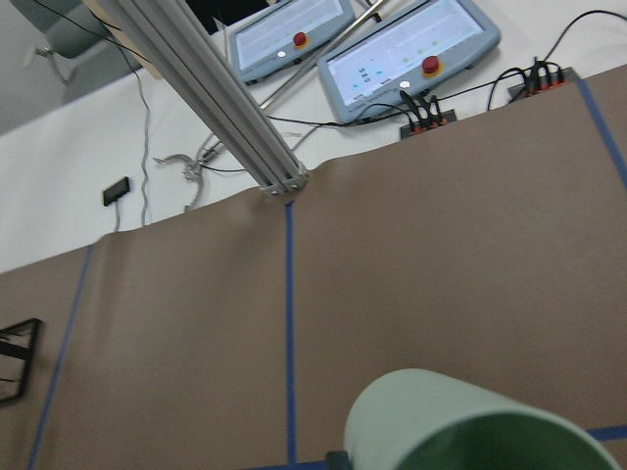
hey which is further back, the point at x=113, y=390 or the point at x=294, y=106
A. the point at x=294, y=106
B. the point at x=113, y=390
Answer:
A. the point at x=294, y=106
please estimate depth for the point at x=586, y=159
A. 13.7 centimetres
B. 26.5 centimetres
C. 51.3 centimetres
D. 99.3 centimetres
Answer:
C. 51.3 centimetres
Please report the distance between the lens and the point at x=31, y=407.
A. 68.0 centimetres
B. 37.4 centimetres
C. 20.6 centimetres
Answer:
A. 68.0 centimetres
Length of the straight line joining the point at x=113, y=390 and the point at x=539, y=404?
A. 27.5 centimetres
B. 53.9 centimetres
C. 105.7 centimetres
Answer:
B. 53.9 centimetres
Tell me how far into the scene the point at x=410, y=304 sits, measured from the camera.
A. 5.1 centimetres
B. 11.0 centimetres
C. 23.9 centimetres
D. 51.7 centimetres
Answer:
D. 51.7 centimetres
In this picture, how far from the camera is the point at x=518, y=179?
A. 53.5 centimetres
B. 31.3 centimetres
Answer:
A. 53.5 centimetres
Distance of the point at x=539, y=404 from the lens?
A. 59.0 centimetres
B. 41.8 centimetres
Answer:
B. 41.8 centimetres
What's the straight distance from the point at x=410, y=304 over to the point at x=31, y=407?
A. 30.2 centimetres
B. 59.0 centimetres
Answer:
B. 59.0 centimetres
